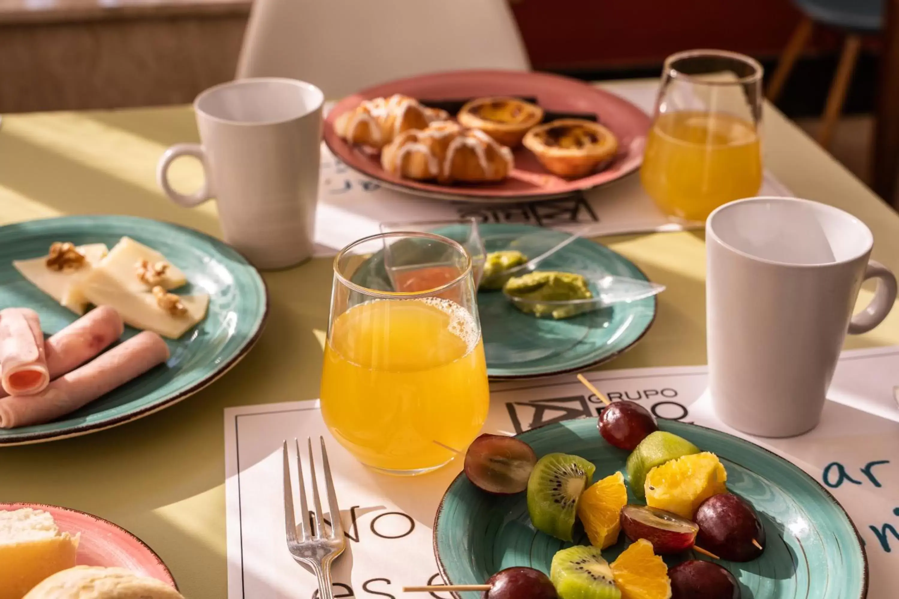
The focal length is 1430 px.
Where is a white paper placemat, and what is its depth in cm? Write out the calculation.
Position in the image: (582, 214)
Endpoints: (319, 210), (787, 189)
Size in pixels = √((787 − 319)² + (210 − 189)²) = 468 px
True size ≈ 33.2 cm
Distance from the camera = focal length × true size ÷ size in pixels = 1430 × 33.2 ÷ 468 = 101.4 cm
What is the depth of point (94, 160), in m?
1.081
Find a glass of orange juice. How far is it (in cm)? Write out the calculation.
Position in the image: (404, 352)
Endpoints: (402, 232), (405, 474)
Size in pixels = √((405 − 402)² + (474 − 232)²) = 242 px
True size ≈ 12.4 cm
Distance from the camera = focal length × true size ÷ size in pixels = 1430 × 12.4 ÷ 242 = 73.3 cm
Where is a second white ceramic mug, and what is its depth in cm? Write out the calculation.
Position in the image: (257, 166)
Endpoints: (248, 80), (270, 267)
Size in pixels = √((270 − 248)² + (267 − 80)²) = 188 px
True size ≈ 12.1 cm
Distance from the camera = focal length × true size ÷ size in pixels = 1430 × 12.1 ÷ 188 = 92.0 cm
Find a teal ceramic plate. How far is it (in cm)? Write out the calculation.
Position in the image: (547, 337)
Endpoints: (353, 278), (647, 326)
Size in pixels = √((647 − 353)² + (326 − 278)²) = 298 px
True size ≈ 17.7 cm
Distance from the camera = focal length × true size ÷ size in pixels = 1430 × 17.7 ÷ 298 = 84.9 cm
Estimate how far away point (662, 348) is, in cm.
85.1
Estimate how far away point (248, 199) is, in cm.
91.3
